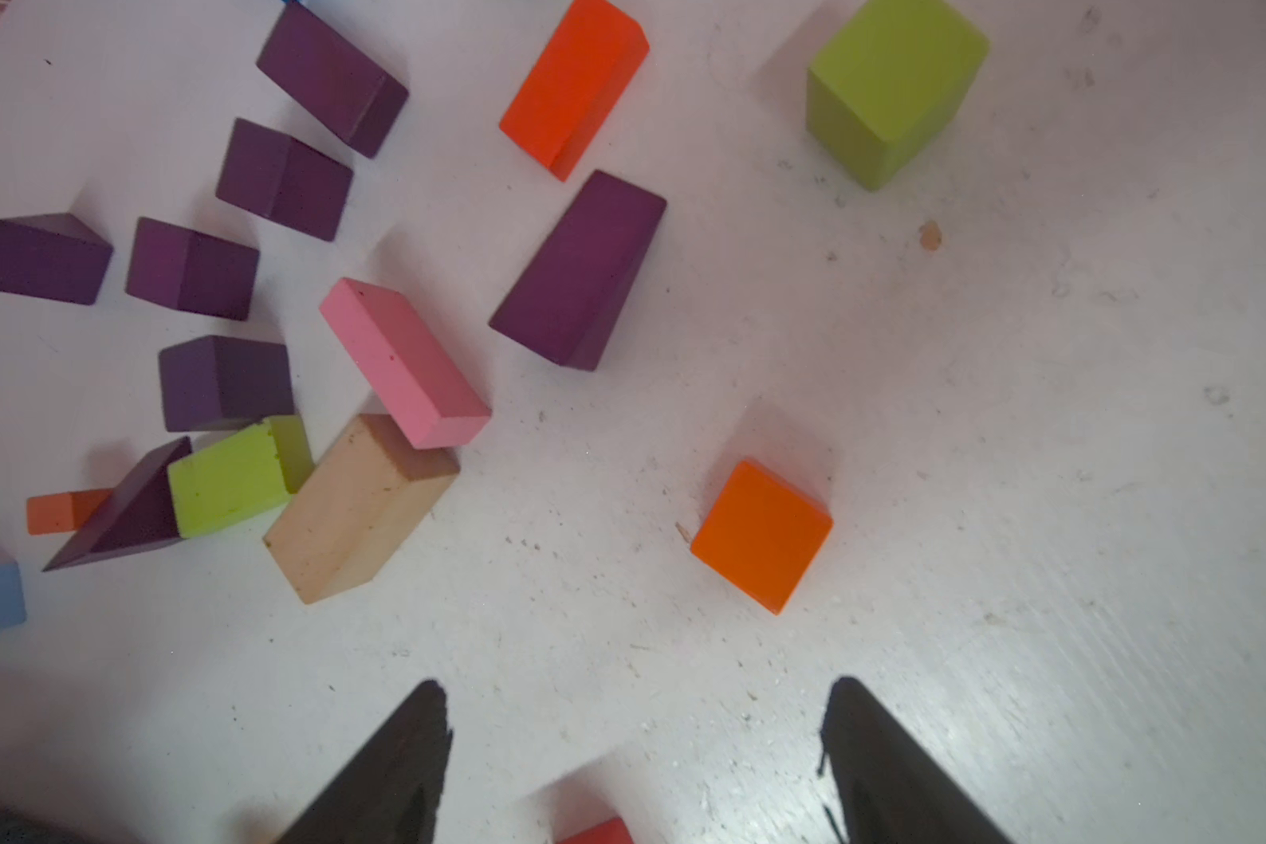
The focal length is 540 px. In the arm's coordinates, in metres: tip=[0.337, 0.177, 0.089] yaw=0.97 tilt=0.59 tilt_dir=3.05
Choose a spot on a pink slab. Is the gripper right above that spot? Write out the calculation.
Pink slab: at (406, 363)
Spot straight below the gripper: (717, 582)
Error right in the picture ≈ -0.098 m
Error up in the picture ≈ 0.066 m
Picture right, in the arm's axes = (cos(yaw), sin(yaw)) = (cos(0.97), sin(0.97)) = (0.565, 0.825)
Picture up, in the arm's axes = (-sin(yaw), cos(yaw)) = (-0.825, 0.565)
Move = error right * picture right + error up * picture up = -0.098 * (0.565, 0.825) + 0.066 * (-0.825, 0.565) = (-0.110, -0.044) m
New position = tip + move = (0.337, 0.177) + (-0.110, -0.044) = (0.227, 0.133) m
Length of the move = sqrt((-0.110)^2 + (-0.044)^2) = 0.118 m
Lined up (within 0.02 m)? 0.118 >= 0.02, so no
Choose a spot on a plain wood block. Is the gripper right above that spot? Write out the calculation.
Plain wood block: at (362, 507)
Spot straight below the gripper: (717, 582)
Error right in the picture ≈ -0.114 m
Error up in the picture ≈ 0.021 m
Picture right, in the arm's axes = (cos(yaw), sin(yaw)) = (cos(0.97), sin(0.97)) = (0.565, 0.825)
Picture up, in the arm's axes = (-sin(yaw), cos(yaw)) = (-0.825, 0.565)
Move = error right * picture right + error up * picture up = -0.114 * (0.565, 0.825) + 0.021 * (-0.825, 0.565) = (-0.082, -0.082) m
New position = tip + move = (0.337, 0.177) + (-0.082, -0.082) = (0.255, 0.095) m
Length of the move = sqrt((-0.082)^2 + (-0.082)^2) = 0.116 m
Lined up (within 0.02 m)? 0.116 >= 0.02, so no
